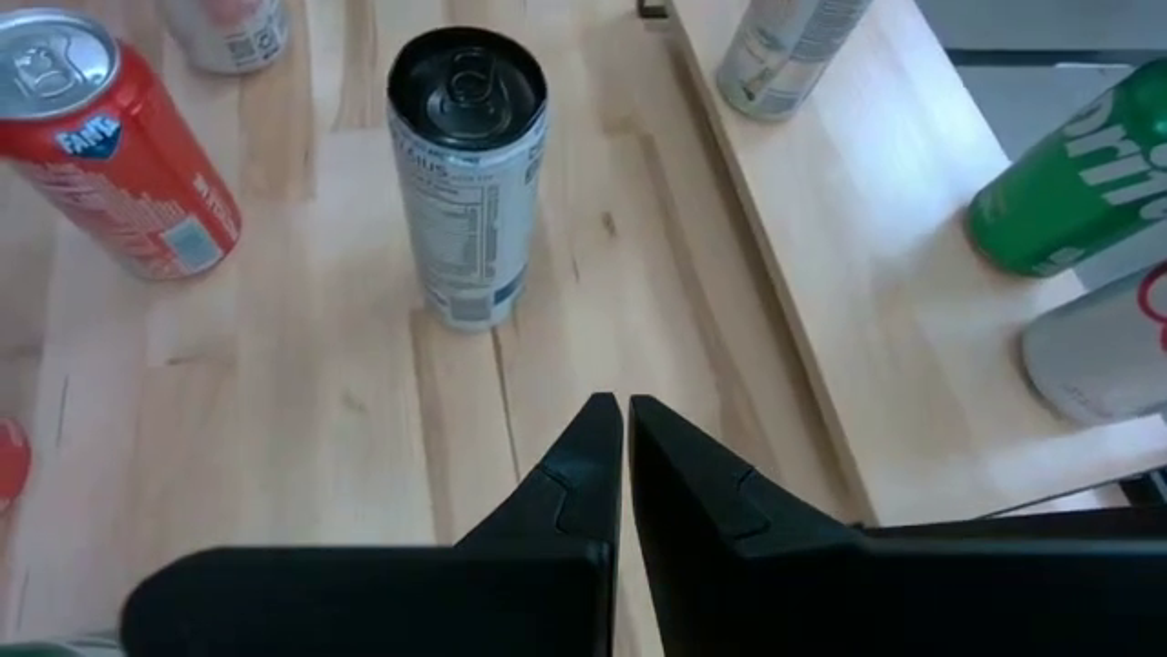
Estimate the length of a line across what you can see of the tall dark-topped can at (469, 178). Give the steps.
Actual size ≈ 5.0 cm
Endpoints: (401, 182), (536, 175)
Apparent size = √((536 − 401)² + (182 − 175)²) = 135 px
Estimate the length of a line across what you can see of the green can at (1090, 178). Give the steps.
Actual size ≈ 6.3 cm
Endpoints: (1055, 131), (1131, 234)
Apparent size = √((1131 − 1055)² + (234 − 131)²) = 128 px
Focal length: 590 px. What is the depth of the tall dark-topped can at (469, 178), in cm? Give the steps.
Distance = focal length × actual size ÷ apparent size = 590 × 5.0 ÷ 135 = 21.9 cm
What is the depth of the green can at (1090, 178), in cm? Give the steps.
Distance = focal length × actual size ÷ apparent size = 590 × 6.3 ÷ 128 = 29.0 cm
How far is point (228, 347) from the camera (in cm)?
30.7
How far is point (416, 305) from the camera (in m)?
0.33
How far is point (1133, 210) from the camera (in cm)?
28.1
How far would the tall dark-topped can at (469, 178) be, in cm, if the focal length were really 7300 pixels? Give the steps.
Distance = focal length × actual size ÷ apparent size = 7300 × 5.0 ÷ 135 = 270.4 cm
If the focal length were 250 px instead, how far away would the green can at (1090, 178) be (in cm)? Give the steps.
Distance = focal length × actual size ÷ apparent size = 250 × 6.3 ÷ 128 = 12.3 cm
